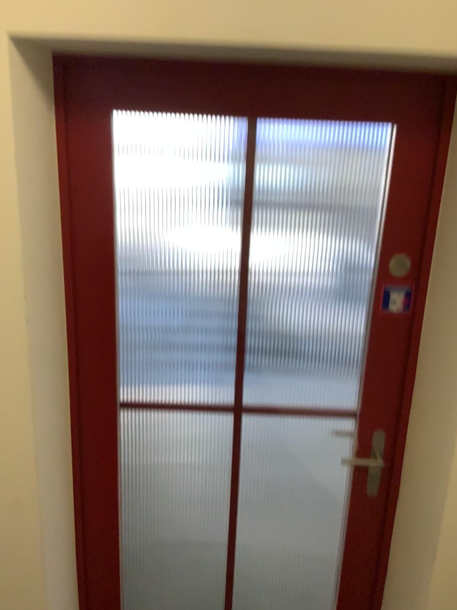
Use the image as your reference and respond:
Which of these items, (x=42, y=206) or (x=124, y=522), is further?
(x=124, y=522)

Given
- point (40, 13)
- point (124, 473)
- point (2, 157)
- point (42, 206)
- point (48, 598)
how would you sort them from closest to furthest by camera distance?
point (40, 13), point (2, 157), point (42, 206), point (48, 598), point (124, 473)

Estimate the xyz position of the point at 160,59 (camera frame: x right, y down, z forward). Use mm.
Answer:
(-172, -617, 1471)

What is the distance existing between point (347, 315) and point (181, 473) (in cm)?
129

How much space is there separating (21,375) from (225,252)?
669 mm

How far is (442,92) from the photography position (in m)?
1.51

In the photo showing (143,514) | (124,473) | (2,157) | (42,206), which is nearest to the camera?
(2,157)

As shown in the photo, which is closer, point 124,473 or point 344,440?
point 344,440

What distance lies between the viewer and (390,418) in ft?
5.91

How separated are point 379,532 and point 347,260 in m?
1.15

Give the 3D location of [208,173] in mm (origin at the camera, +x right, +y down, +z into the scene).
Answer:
(-55, -364, 1627)

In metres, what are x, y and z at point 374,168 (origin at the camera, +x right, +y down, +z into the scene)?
(0.42, -0.39, 1.69)

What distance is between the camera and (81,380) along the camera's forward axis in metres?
1.75

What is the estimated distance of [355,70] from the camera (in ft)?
4.90

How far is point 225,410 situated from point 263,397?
95 centimetres

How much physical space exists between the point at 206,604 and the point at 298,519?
612 millimetres

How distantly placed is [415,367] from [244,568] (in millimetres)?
1450

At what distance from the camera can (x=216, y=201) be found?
1.66m

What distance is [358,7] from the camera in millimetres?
1153

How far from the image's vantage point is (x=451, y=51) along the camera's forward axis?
47.0 inches

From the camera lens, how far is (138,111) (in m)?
1.53

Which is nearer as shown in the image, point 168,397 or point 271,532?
point 168,397

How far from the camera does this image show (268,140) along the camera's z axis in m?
1.60
